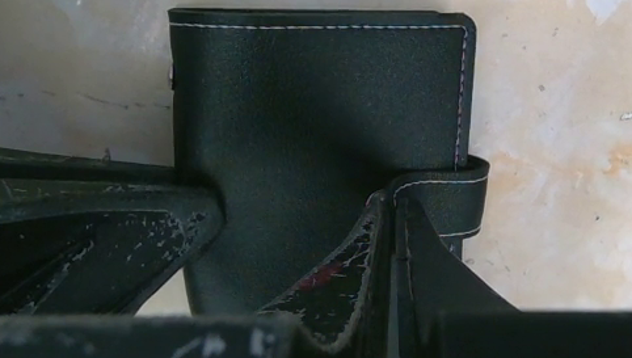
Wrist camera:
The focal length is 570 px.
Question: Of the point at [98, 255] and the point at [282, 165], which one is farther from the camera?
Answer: The point at [282, 165] lies farther out.

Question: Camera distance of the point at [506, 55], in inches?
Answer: The depth is 6.4 in.

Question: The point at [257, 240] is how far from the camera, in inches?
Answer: Maybe 6.3 in.

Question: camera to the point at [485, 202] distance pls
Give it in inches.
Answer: Somewhere near 7.0 in.

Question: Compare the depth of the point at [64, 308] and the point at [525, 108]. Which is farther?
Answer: Probably the point at [525, 108].

